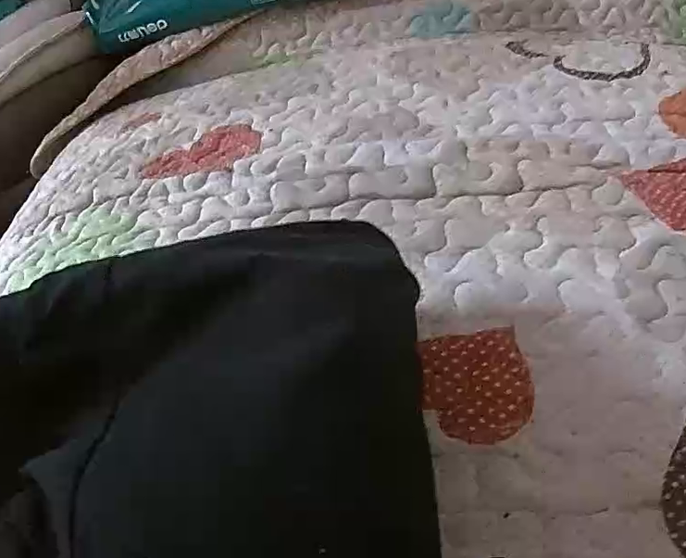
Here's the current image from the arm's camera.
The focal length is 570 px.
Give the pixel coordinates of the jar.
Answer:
This image doesn't seem to have a jar in it.
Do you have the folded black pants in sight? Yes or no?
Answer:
Yes
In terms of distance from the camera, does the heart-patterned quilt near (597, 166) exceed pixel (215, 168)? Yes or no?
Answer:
No
